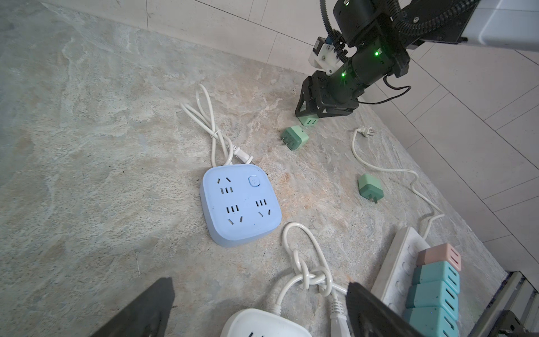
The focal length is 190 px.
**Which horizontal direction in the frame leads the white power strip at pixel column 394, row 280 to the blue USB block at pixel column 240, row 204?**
left

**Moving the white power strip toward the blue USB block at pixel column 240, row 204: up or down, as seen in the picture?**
up

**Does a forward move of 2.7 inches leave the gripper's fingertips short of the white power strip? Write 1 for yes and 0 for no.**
1

